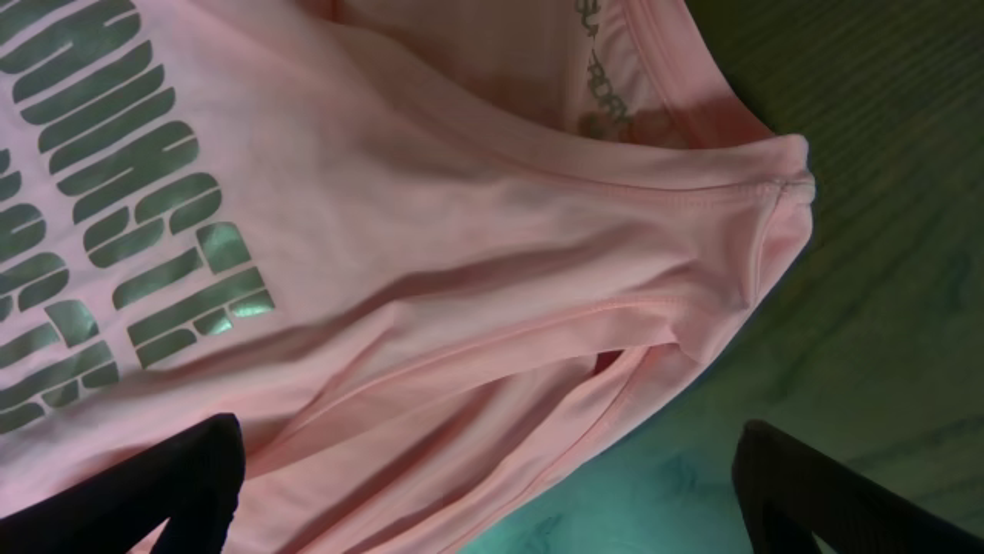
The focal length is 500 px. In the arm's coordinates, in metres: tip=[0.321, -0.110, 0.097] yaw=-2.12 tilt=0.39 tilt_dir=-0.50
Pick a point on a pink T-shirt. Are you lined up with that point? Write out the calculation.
Pink T-shirt: pixel (332, 248)
Where the gripper would land: (493, 353)
Offset right in the image ≈ -0.065 m
Offset up in the image ≈ 0.041 m
Image right, in the arm's axes = (cos(yaw), sin(yaw)) = (cos(-2.12), sin(-2.12)) = (-0.522, -0.853)
Image up, in the arm's axes = (-sin(yaw), cos(yaw)) = (0.853, -0.522)
Move = offset right × image right + offset up × image up = -0.065 × (-0.522, -0.853) + 0.041 × (0.853, -0.522) = (0.069, 0.034) m
New position = tip + move = (0.321, -0.110) + (0.069, 0.034) = (0.390, -0.076) m
Length of the move = √(0.069² + 0.034²) = 0.077 m
Lined up (within 0.02 m)? 0.077 ≥ 0.02, so no
